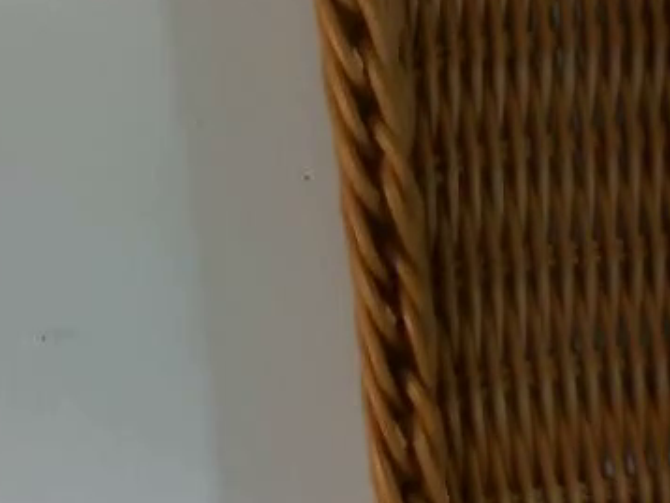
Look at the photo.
Q1. Given 37 cm, is point (47,460) nearer the camera than that? Answer in JSON.
A1. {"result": true}

Q2. How far is point (558,388) from where the picture was taken? In centimeters, please. Answer in JSON.
A2. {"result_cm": 27.1}

Q3. How far does point (474,38) sit from point (459,186)? In centimeters, please. Answer in JSON.
A3. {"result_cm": 3.5}

Q4. Under 50 cm from the camera, point (405,376)? Answer in JSON.
A4. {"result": true}

Q5. Say the depth of point (474,38). In centimeters, please. Answer in JSON.
A5. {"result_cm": 27.3}

Q6. What is the Euclidean distance between point (186,326) and point (558,388)? In centimeters, please. Answer in JSON.
A6. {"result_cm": 8.9}

Q7. What's the range from the camera to point (459,186)? In centimeters, please. Answer in JSON.
A7. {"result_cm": 27.0}

Q8. How far is point (315,171) from point (47,460)? In centimeters, please. Answer in JSON.
A8. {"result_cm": 9.3}

